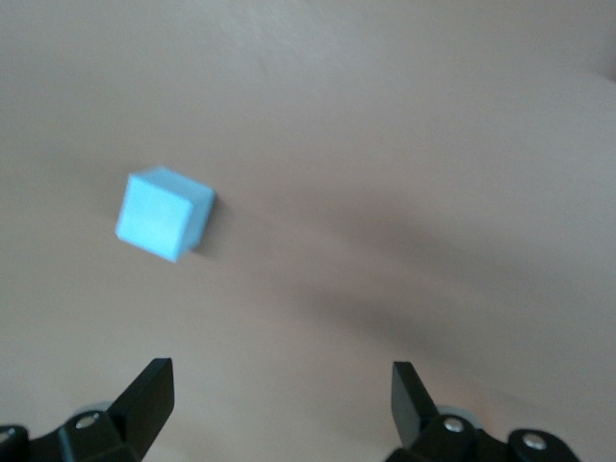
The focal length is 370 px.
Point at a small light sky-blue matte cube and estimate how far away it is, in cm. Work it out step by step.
Pixel: (167, 206)
Opposite edges: (124, 195), (203, 230)
Apparent size = sqrt((203 - 124)^2 + (230 - 195)^2) = 86 px
True size: about 8.3 cm
Depth = focal length * true size / apparent size = 370 * 8.3 / 86 = 35.7 cm
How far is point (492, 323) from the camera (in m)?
0.40
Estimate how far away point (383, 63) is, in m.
0.33
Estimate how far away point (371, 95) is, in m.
0.34
